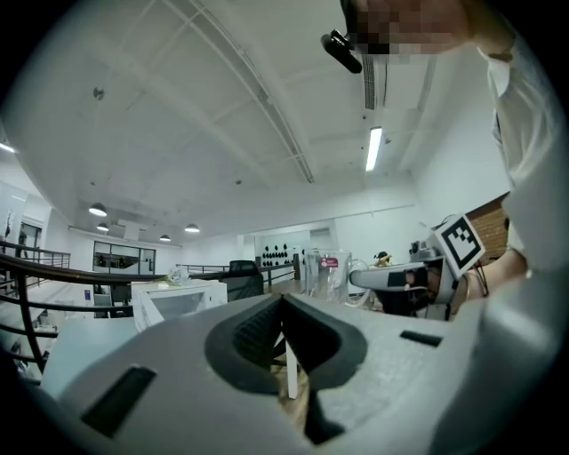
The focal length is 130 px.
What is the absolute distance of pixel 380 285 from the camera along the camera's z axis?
5.85 inches

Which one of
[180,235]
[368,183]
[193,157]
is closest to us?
[193,157]

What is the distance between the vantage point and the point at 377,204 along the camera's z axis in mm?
3183

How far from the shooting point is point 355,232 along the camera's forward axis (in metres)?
3.399

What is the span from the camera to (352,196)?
3.443 meters

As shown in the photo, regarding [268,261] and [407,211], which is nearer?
[407,211]

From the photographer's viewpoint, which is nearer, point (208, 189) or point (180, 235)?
point (208, 189)

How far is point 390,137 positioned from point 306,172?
2.195 metres

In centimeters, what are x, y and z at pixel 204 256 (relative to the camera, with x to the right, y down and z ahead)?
(-339.8, 127.8, 524.7)

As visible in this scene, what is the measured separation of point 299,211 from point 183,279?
361.3 cm

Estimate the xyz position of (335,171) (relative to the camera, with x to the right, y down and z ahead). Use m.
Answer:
(1.508, -1.623, 3.572)

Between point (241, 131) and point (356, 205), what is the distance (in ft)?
10.899

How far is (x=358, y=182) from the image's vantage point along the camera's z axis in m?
3.424

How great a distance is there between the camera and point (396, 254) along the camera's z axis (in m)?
2.922

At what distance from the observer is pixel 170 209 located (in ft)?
15.031

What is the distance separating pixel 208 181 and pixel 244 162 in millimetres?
1479

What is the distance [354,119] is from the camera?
6.329 feet

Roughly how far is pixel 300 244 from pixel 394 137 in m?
4.701

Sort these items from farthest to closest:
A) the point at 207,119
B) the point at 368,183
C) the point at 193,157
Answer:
1. the point at 368,183
2. the point at 193,157
3. the point at 207,119

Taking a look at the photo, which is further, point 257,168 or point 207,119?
point 257,168

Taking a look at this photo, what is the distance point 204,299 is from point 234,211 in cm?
442.1

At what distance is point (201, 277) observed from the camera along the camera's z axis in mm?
1049

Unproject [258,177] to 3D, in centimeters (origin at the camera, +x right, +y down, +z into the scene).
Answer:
(-73.1, -144.2, 370.8)
